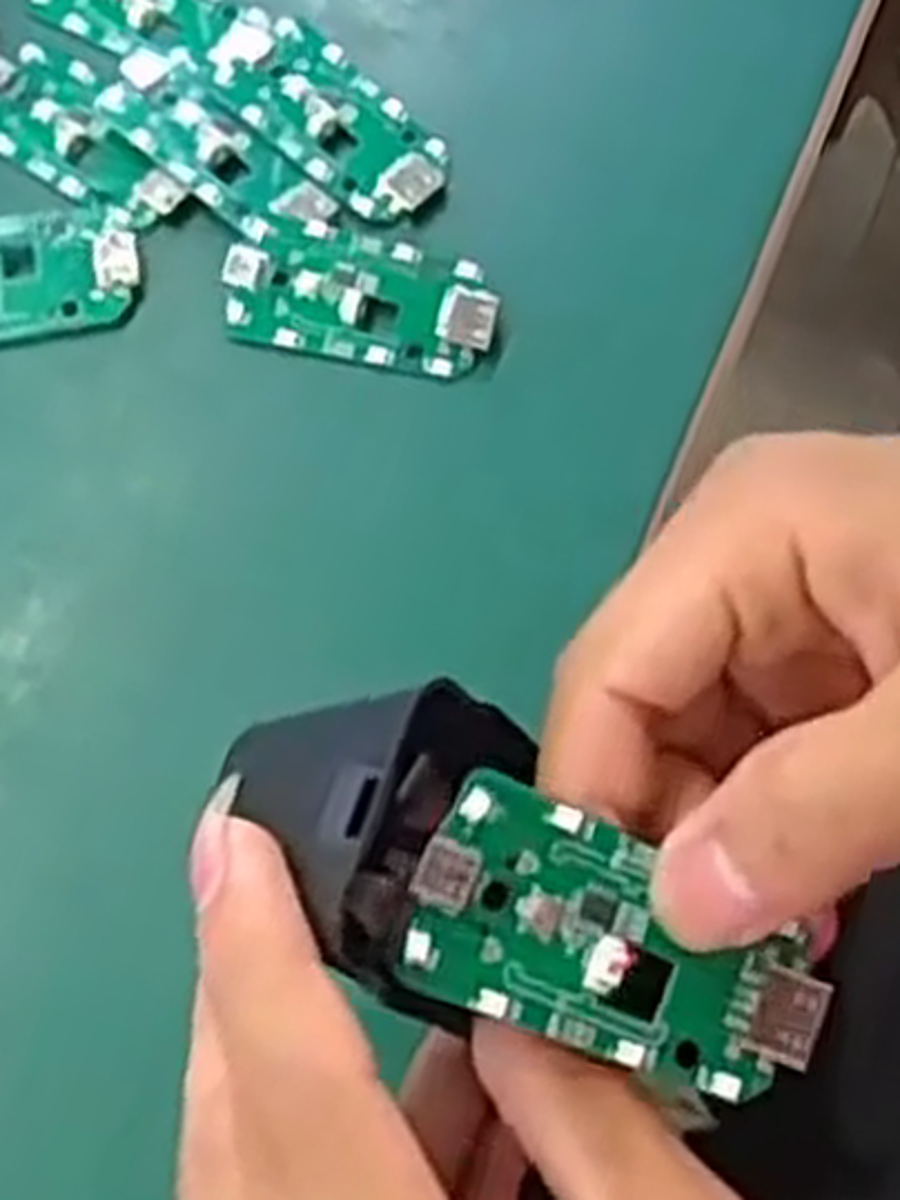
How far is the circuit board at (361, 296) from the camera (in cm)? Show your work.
Edge pixels: (221, 275), (501, 325)
Physical size ~ 6.8 cm
Size in the image = sqrt((501 - 221)**2 + (325 - 275)**2) = 284 px
Focal length ~ 1740 px
Depth = focal length * physical size / size in the image = 1740 * 6.8 / 284 = 41.7 cm
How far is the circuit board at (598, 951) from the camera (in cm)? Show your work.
Edge pixels: (416, 863), (813, 1048)
Physical size ~ 6.4 cm
Size in the image = sqrt((813 - 416)**2 + (1048 - 863)**2) = 438 px
Depth = focal length * physical size / size in the image = 1740 * 6.4 / 438 = 25.4 cm
